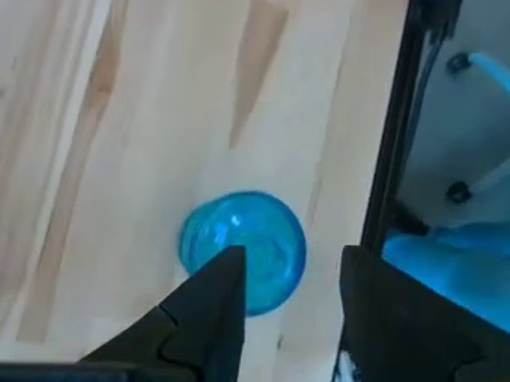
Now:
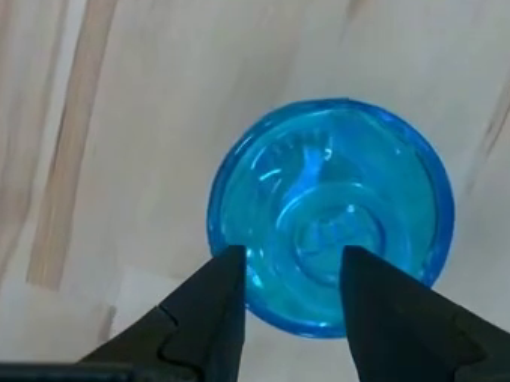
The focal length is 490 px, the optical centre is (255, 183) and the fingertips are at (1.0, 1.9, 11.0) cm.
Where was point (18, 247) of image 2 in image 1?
[11, 316]
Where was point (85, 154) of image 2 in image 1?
[66, 244]
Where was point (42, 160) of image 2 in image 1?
[34, 250]
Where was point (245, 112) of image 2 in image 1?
[174, 209]
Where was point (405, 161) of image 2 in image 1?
[281, 220]
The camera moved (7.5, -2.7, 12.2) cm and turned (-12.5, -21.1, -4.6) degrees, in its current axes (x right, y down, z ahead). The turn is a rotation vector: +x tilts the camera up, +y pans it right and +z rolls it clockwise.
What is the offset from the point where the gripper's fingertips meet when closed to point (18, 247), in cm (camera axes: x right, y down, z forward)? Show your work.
Match in image 1: (11, 316)
Lens distortion: small
Without the rotation = (11, 316) rotated by (12.5, 21.1, 4.6) degrees = (209, 187)
Disparity in x = 209 - 18 = 191 px
Pixels from centre = 209 - 255 = -46 px
Depth = (focal length * move right - pixels from centre * move ahead) / disparity = (490 * 7.5 - (-46) * 12.2) / 191 = (3675 - (-561.2)) / 191 = 4236.2 / 191 = 22.2 cm
Right of the camera = (x - centre x) * depth / focal length = (18 - 255) * 22.2 / 490 = -10.7 cm
Down from the camera = (y - centre y) * depth / focal length = (247 - 183) * 22.2 / 490 = 2.9 cm
Offset = (right, down, depth) - fingertips = (-10.7, 2.9, 22.2) - (1.0, 1.9, 11.0) = (-11.7, 1.0, 11.2) cm
Would the fingertips close on that exact spot? no
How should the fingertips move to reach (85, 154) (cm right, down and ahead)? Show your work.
Match in image 1: (66, 244)
Lens distortion: small
Without the rotation = (66, 244) rotated by (12.5, 21.1, 4.6) degrees = (256, 128)
Disparity in x = 256 - 85 = 171 px
Pixels from centre = 256 - 255 = 1 px
Depth = (focal length * move right - pixels from centre * move ahead) / disparity = (490 * 7.5 - 1 * 12.2) / 171 = (3675 - 12.2) / 171 = 3662.8 / 171 = 21.4 cm
Right of the camera = (x - centre x) * depth / focal length = (85 - 255) * 21.4 / 490 = -7.4 cm
Down from the camera = (y - centre y) * depth / focal length = (154 - 183) * 21.4 / 490 = -1.3 cm
Offset = (right, down, depth) - fingertips = (-7.4, -1.3, 21.4) - (1.0, 1.9, 11.0) = (-8.4, -3.2, 10.4) cm
Would the fingertips close on that exact spot? no
